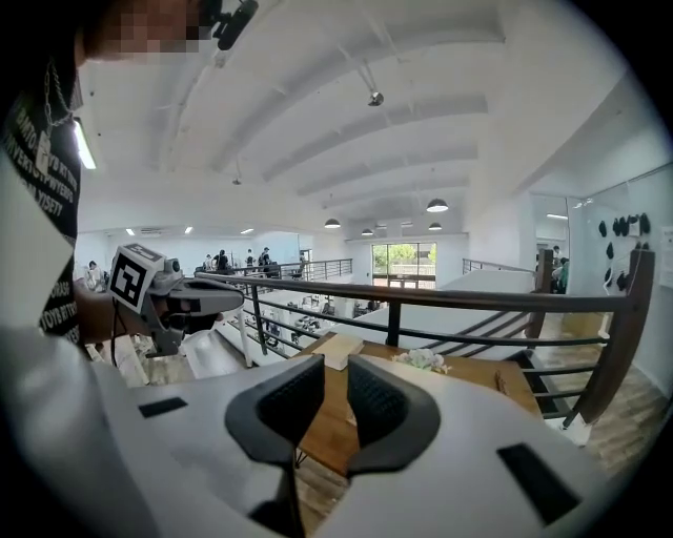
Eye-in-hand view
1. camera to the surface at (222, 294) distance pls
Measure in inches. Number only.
8.0
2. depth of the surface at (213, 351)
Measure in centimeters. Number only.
183.3
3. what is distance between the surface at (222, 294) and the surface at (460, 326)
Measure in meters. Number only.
2.446
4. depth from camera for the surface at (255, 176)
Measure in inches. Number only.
160.8
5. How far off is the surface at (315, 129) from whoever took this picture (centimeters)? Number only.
258.1
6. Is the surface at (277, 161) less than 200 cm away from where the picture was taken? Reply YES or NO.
NO
